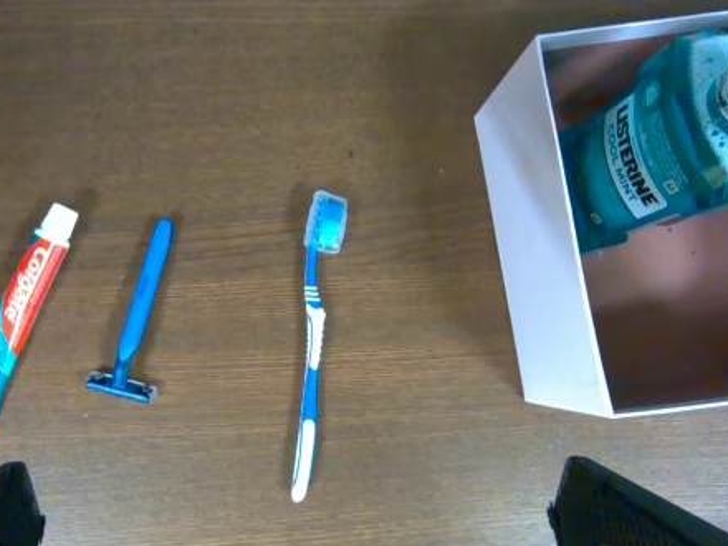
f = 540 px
How far must I translate sideways so my jaws align with the mouthwash bottle located at (672, 158)? Round it. Answer: right 16 centimetres
The mouthwash bottle located at (672, 158): does the gripper go up or down in its camera picture to point straight at it? Answer: up
Robot self-check: advance 9 centimetres in gripper direction; still short of the mouthwash bottle located at (672, 158)? Write 1 for yes and 0 for no. Answer: 1
Euclidean distance, fingertips → the toothbrush located at (326, 220)? Round it. Answer: 25 centimetres
